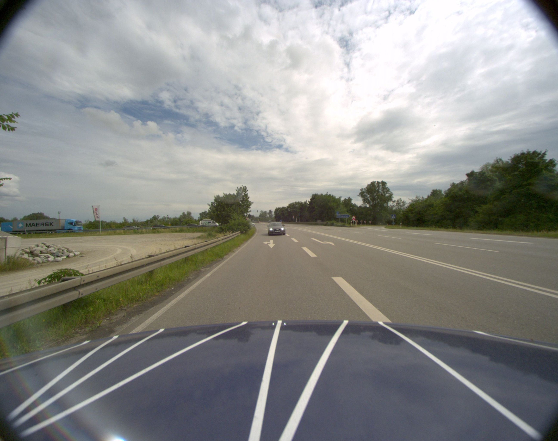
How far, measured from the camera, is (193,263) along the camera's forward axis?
7048 millimetres

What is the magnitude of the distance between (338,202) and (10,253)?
158 ft

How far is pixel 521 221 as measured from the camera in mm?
20284

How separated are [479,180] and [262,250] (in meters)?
37.0

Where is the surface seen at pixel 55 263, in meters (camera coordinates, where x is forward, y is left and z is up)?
(16.78, 19.24, -3.53)

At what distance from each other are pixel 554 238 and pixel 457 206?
69.7ft

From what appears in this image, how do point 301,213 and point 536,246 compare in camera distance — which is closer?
point 536,246

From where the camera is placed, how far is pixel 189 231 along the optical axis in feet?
185

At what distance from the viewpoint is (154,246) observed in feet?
86.5

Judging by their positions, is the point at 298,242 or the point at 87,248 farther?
the point at 87,248

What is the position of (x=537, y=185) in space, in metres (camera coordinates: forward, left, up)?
(20.51, -26.93, 3.88)

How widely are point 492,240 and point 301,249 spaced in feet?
36.2

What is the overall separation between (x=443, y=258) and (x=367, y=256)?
263cm

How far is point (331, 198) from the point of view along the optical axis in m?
48.0

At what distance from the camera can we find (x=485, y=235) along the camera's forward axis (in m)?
14.5

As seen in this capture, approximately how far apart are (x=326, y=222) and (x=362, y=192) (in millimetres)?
41695

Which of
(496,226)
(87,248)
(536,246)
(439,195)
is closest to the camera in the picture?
(536,246)

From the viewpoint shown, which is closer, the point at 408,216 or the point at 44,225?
the point at 408,216

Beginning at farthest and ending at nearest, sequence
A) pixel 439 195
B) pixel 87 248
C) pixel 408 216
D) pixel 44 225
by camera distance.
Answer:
pixel 44 225 → pixel 439 195 → pixel 408 216 → pixel 87 248

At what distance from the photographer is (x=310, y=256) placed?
29.2ft

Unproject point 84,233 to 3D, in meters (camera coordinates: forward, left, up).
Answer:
(53.60, 53.48, -2.85)

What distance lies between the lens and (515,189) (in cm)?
2196

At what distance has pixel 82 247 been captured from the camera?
27.0 meters
